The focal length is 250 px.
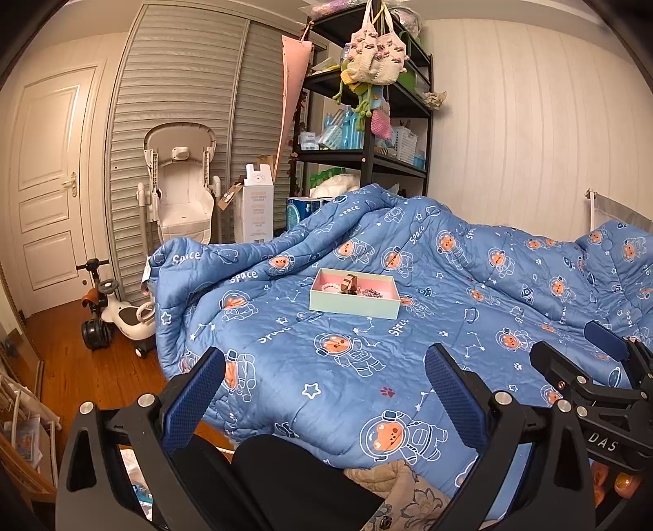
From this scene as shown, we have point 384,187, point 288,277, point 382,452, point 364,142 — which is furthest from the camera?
point 384,187

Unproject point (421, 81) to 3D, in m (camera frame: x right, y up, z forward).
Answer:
(0.620, 1.254, 1.172)

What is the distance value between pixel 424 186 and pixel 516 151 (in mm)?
712

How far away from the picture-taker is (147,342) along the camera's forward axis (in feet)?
3.442

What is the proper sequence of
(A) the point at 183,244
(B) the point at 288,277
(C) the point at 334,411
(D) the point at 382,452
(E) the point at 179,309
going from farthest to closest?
(B) the point at 288,277 > (A) the point at 183,244 > (E) the point at 179,309 > (C) the point at 334,411 > (D) the point at 382,452

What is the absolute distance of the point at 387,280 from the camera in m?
0.655

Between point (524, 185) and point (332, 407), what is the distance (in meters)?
1.606

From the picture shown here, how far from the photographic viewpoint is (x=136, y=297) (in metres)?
1.319

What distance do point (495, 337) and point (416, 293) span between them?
264mm

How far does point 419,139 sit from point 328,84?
755mm

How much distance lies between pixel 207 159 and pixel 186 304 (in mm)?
1220

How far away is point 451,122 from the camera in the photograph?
129.5 centimetres

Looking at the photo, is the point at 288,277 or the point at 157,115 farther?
the point at 157,115

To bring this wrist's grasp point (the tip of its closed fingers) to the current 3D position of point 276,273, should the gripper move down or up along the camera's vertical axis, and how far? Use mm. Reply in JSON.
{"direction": "up", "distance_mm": 39}

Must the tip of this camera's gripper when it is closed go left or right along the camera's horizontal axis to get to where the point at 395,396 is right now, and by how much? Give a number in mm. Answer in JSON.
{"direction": "right", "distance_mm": 99}

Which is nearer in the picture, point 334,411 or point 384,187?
point 334,411

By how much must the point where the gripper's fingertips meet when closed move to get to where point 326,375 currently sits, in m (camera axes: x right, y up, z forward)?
(0.001, -0.116, 0.224)

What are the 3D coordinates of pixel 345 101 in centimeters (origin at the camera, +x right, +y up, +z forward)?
(10.3, 91.9, 109.3)

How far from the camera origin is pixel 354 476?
230 millimetres

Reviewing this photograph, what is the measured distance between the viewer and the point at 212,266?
1.728ft

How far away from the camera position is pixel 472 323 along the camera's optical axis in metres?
0.520

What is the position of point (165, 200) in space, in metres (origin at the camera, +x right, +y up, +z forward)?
(-0.974, 0.452, 1.239)

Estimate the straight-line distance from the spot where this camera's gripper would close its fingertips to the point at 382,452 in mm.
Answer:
219

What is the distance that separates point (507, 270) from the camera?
63.8 cm

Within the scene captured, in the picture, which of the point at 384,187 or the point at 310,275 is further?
the point at 384,187

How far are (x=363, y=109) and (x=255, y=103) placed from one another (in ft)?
3.884

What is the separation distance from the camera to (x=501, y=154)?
3.727 ft
